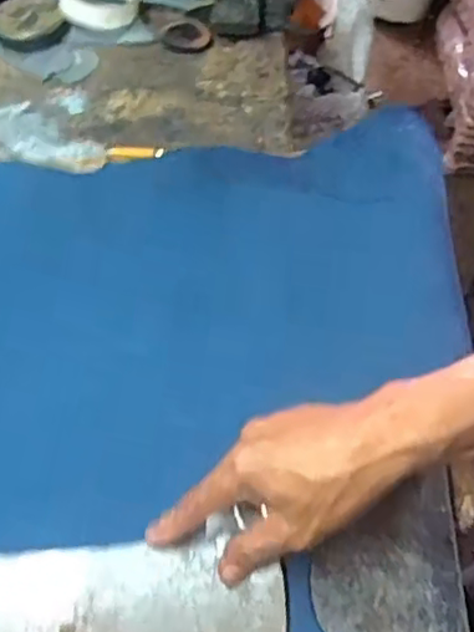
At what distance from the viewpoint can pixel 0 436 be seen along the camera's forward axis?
0.543 m

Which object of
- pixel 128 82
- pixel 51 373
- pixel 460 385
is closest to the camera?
pixel 460 385

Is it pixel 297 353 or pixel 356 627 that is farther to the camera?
pixel 297 353

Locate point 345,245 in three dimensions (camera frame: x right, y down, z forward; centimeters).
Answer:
(8.5, -5.6, 58.4)

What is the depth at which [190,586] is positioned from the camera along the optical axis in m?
0.456

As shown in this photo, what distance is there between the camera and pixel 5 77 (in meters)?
0.752

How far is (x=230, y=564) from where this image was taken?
0.451 metres

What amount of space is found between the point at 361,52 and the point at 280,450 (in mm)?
882

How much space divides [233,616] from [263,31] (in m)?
0.578

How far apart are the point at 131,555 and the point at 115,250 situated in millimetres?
220

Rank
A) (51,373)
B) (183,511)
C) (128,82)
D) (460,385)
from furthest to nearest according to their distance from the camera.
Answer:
1. (128,82)
2. (51,373)
3. (183,511)
4. (460,385)

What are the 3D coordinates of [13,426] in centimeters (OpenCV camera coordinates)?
(-16.1, 7.8, 54.5)

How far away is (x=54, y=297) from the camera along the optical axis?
556mm

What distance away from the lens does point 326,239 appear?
23.02 inches

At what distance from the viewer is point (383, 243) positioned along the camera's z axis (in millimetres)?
592

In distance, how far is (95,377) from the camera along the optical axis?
55.3 centimetres

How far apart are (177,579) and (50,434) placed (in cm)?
15.1

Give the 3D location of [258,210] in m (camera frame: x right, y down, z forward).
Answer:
(0.017, -0.084, 0.587)

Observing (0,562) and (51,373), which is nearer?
(0,562)

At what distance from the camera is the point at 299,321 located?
0.566 meters

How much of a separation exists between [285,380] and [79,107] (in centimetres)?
35.4

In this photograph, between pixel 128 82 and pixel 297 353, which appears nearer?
pixel 297 353

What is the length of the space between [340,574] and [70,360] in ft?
0.777
